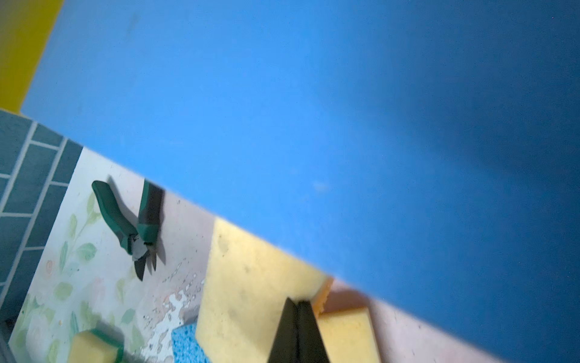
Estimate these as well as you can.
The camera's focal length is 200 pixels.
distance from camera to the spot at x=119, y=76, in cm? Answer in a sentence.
The camera sees the spot at x=119, y=76 at a depth of 7.8 cm.
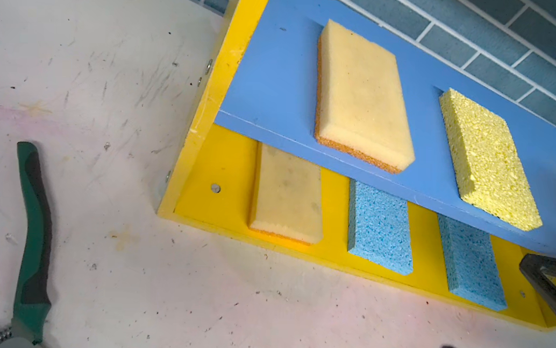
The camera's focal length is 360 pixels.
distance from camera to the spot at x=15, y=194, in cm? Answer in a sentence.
The camera sees the spot at x=15, y=194 at a depth of 29.1 cm.
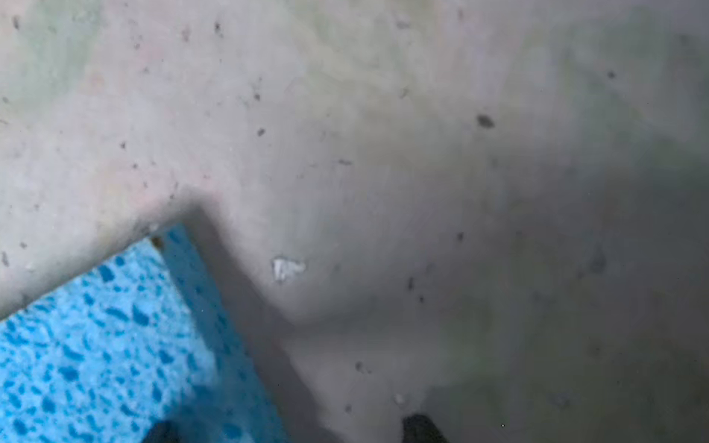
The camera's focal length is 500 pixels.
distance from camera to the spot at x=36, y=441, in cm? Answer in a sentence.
The camera sees the spot at x=36, y=441 at a depth of 9.9 cm.
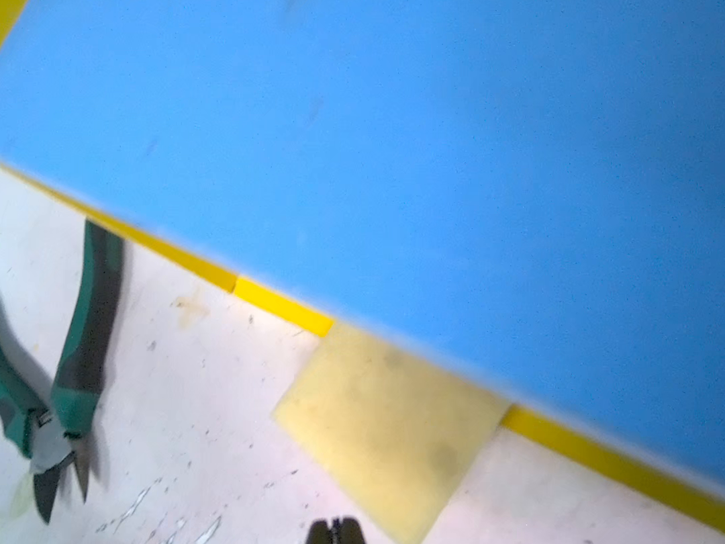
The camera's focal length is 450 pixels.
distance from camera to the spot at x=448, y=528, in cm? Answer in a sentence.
The camera sees the spot at x=448, y=528 at a depth of 18.1 cm.
